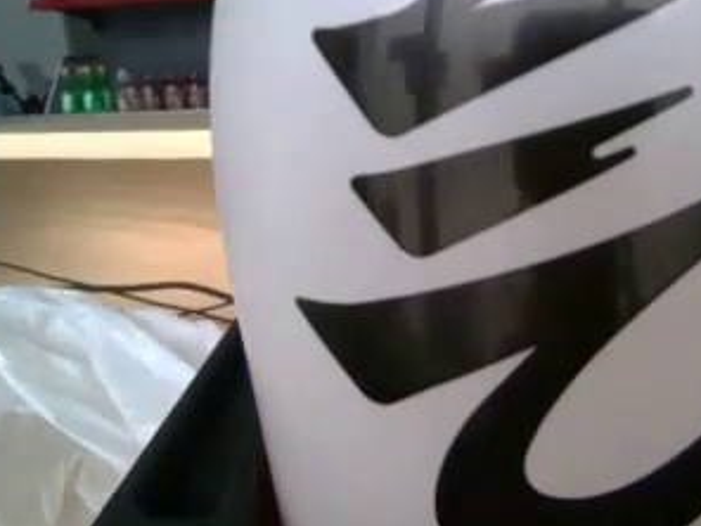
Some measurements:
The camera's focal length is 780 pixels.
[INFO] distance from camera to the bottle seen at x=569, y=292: 2.4 in.
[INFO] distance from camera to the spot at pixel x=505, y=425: 2.6 in.
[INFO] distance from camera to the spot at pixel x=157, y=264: 28.7 in.
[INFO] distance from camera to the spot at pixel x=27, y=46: 92.7 in.
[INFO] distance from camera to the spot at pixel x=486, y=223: 2.4 in.
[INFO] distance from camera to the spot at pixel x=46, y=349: 14.9 in.
